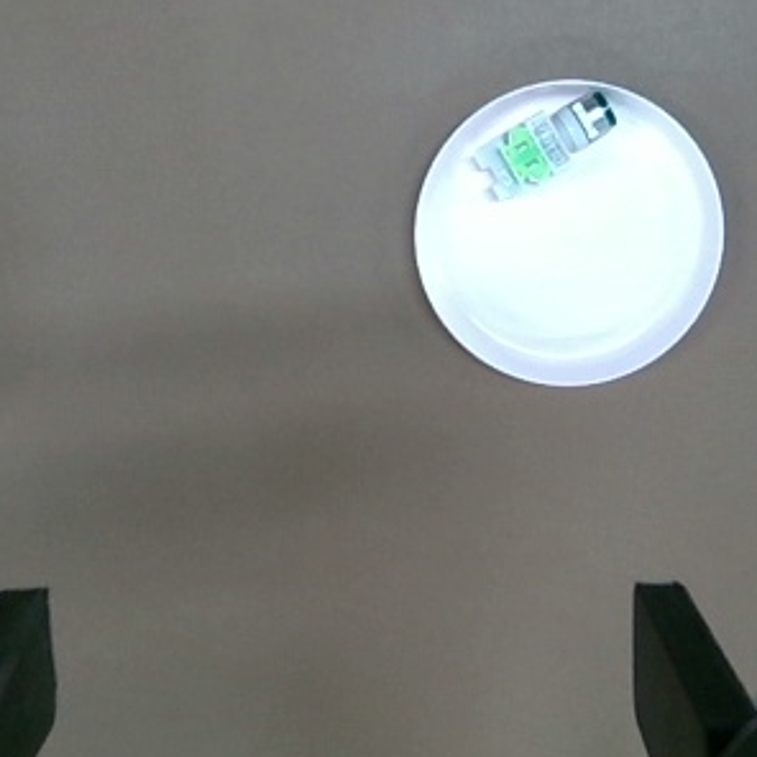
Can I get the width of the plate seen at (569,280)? 184 mm
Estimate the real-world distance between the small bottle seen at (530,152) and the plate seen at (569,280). 87 mm
